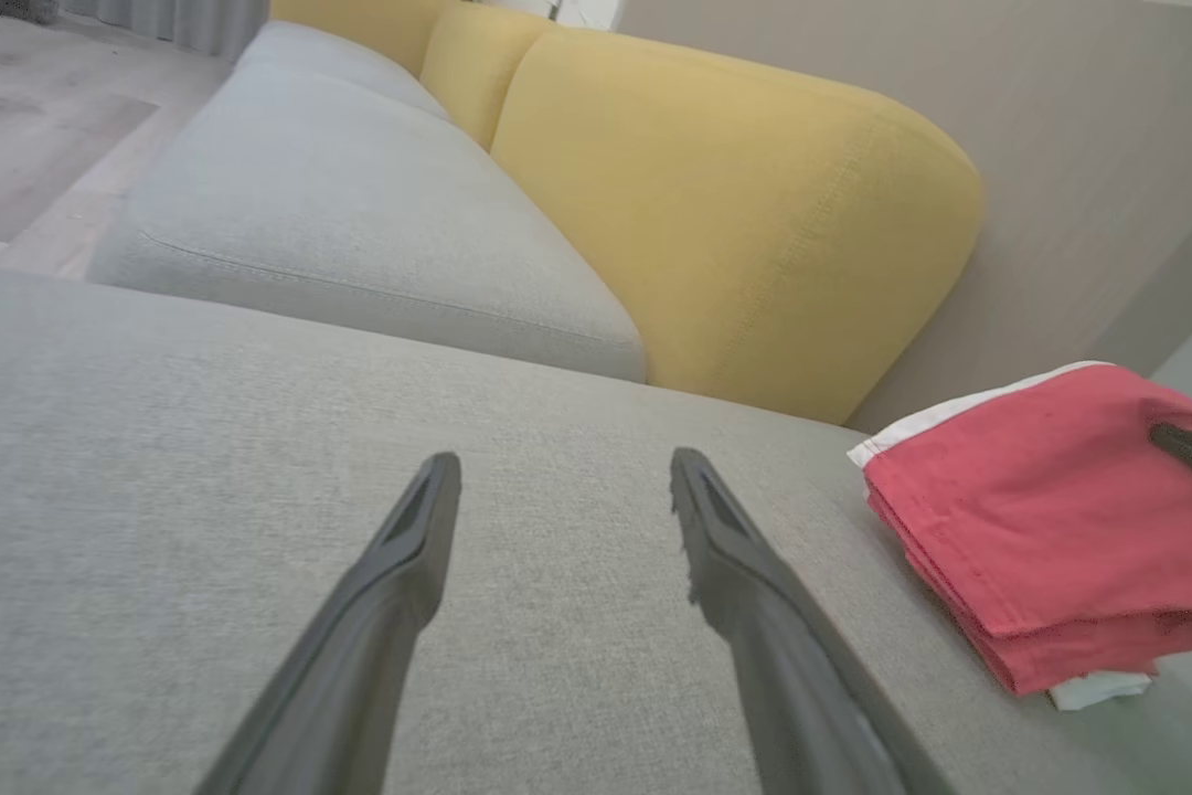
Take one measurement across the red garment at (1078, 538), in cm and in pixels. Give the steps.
Actual size ~ 16.0 cm
Opposite edges: (1018, 391), (1133, 670)
Size in pixels = sqrt((1133 - 1018)**2 + (670 - 391)**2) = 302 px
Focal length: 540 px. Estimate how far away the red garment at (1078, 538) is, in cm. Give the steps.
Distance = focal length * actual size / size in pixels = 540 * 16.0 / 302 = 28.6 cm
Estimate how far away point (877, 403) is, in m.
0.778
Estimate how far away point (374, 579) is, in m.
0.074
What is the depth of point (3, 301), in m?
0.243
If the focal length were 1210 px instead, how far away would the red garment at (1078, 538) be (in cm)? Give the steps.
Distance = focal length * actual size / size in pixels = 1210 * 16.0 / 302 = 64.1 cm
